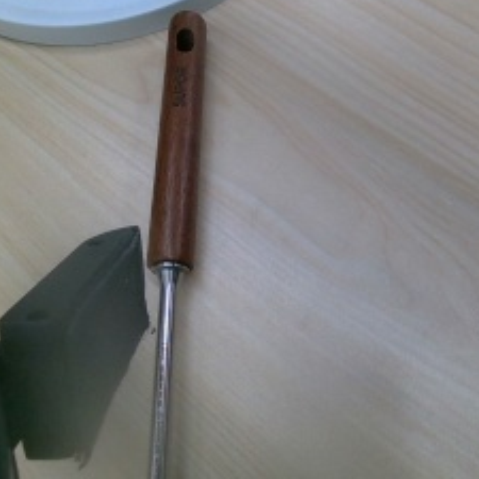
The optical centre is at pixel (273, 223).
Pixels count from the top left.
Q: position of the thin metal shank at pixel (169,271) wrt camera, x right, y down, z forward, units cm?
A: (-3.7, 1.7, 16.4)
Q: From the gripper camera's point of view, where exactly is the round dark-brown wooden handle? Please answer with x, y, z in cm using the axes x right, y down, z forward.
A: (-3.6, 0.1, 16.7)
